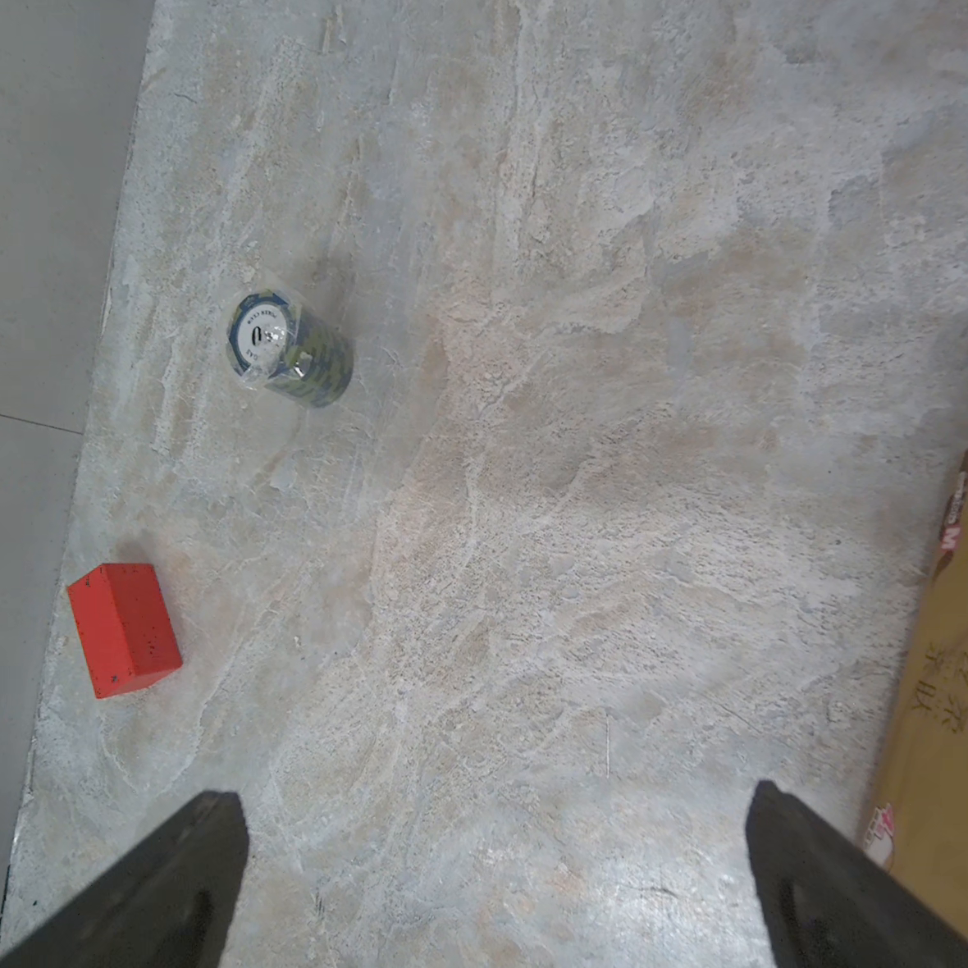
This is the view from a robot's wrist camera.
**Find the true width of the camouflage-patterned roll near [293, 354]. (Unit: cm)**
3.6cm or so.

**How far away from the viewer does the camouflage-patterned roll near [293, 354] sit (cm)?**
The camouflage-patterned roll near [293, 354] sits about 23.4cm away.

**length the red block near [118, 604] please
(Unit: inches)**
close to 2.4in

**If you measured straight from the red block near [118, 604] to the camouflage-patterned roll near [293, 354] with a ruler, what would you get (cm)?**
I'd say 15.3cm.

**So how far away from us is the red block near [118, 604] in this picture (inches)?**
About 10.8in from the camera.

